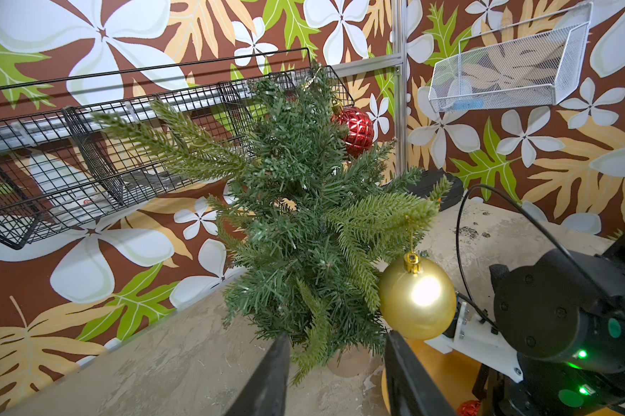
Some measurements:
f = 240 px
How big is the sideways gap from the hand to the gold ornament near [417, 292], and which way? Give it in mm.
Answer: 53 millimeters to the right.
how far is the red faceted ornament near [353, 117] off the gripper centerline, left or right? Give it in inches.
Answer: 0.6 inches to the right.
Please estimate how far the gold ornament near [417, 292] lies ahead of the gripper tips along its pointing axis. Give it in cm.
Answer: About 6.0 centimeters.
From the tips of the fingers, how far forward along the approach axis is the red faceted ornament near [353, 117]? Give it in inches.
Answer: About 7.8 inches.
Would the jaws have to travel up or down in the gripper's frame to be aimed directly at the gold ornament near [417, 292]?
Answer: Down.
